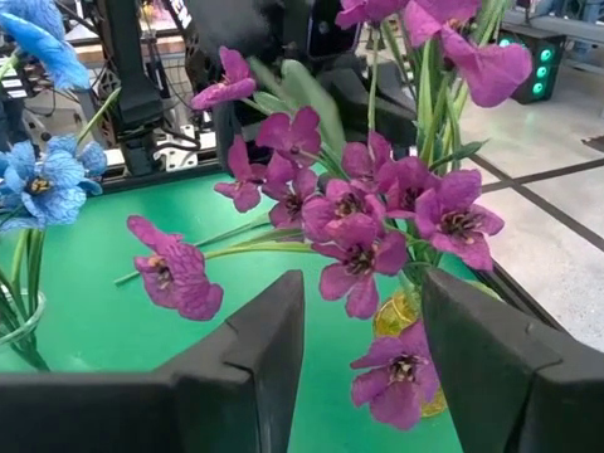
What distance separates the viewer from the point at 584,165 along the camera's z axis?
2179 millimetres

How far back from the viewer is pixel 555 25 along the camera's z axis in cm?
283.3

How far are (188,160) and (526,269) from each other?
1436mm

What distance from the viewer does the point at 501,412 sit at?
0.216 feet

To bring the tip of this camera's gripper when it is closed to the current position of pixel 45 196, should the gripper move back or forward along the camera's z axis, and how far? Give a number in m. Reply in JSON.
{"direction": "forward", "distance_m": 0.060}

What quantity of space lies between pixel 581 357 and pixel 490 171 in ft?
7.949

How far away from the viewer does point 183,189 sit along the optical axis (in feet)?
2.133

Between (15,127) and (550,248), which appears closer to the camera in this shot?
(550,248)

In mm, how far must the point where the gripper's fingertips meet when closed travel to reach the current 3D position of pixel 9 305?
216

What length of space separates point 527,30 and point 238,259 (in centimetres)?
327.5

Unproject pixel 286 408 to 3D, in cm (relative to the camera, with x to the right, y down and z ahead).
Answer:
(-0.3, 3.7, 8.3)

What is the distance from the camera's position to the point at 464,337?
0.077 m

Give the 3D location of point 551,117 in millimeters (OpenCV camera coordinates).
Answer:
(1736, -756, 2722)

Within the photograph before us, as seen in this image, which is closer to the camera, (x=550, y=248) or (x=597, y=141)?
(x=550, y=248)

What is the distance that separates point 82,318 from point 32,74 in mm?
1716

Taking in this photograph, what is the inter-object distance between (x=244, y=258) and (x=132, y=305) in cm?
13.3

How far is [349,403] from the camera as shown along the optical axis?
1.090ft

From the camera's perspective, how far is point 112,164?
2.289ft

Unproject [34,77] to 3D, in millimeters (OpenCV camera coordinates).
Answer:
(-1115, -623, 1724)

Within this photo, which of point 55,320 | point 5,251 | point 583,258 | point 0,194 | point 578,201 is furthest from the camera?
point 578,201

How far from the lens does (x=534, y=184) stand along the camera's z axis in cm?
208.0

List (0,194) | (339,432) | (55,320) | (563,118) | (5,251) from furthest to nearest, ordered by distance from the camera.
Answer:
(563,118) → (5,251) → (55,320) → (339,432) → (0,194)

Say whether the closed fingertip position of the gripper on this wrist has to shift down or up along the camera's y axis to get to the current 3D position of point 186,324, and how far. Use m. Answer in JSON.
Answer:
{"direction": "down", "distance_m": 0.082}

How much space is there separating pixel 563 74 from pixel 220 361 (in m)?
4.092

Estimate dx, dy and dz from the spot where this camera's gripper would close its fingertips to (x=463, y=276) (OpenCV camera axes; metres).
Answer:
(0.161, 0.037, 0.327)

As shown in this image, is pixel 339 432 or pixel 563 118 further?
pixel 563 118

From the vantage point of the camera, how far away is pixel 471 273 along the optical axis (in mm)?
437
